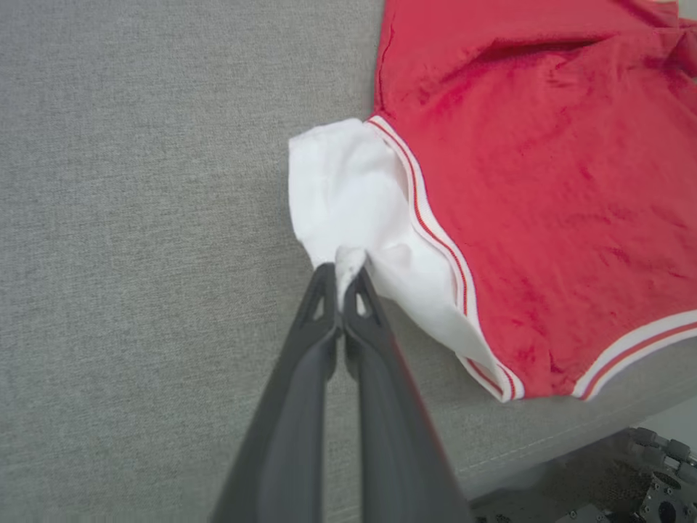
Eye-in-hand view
The distance between the lens and the point at (433, 135) is 222 mm.
Between the point at (305, 378) and the point at (534, 115), the one more in the foreground is the point at (305, 378).
In camera coordinates, the point at (579, 178) has a depth of 238 mm.
